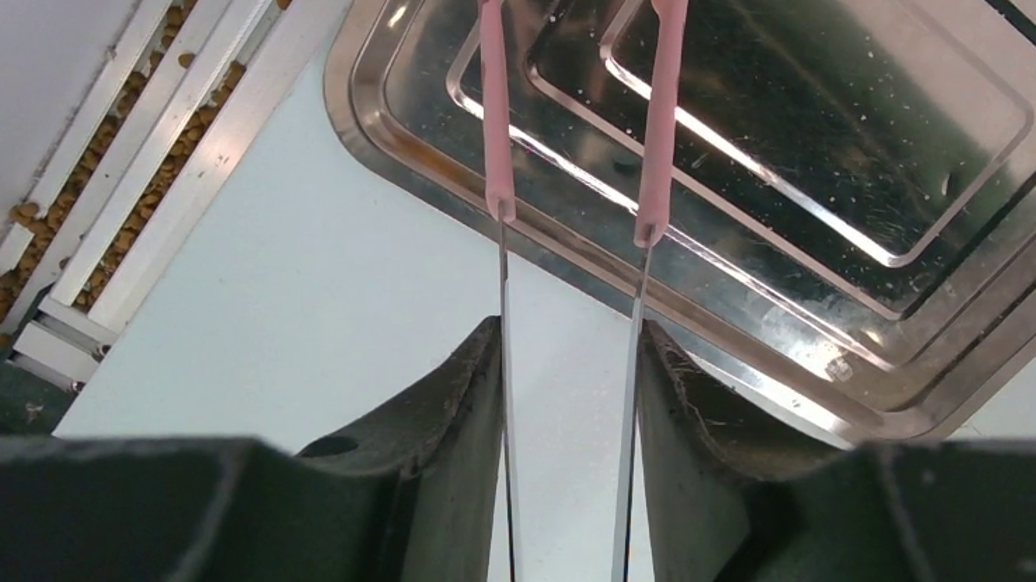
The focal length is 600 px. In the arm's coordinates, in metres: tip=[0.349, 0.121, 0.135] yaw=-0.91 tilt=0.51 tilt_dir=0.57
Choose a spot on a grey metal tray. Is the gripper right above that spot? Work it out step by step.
Grey metal tray: pixel (924, 190)
Spot straight below the gripper: (563, 194)
Error right in the image ~ 0.164 m
Error up in the image ~ -0.001 m
Image right, in the arm's axes = (cos(yaw), sin(yaw)) = (cos(-0.91), sin(-0.91)) = (0.614, -0.790)
Image up, in the arm's axes = (-sin(yaw), cos(yaw)) = (0.790, 0.614)
Move = error right * image right + error up * image up = 0.164 * (0.614, -0.790) + (-0.001) * (0.790, 0.614) = (0.100, -0.130) m
New position = tip + move = (0.349, 0.121) + (0.100, -0.130) = (0.449, -0.009) m
Distance to move = sqrt(0.100**2 + (-0.130)**2) = 0.164 m
Lined up (within 0.02 m)? 0.164 >= 0.02, so no
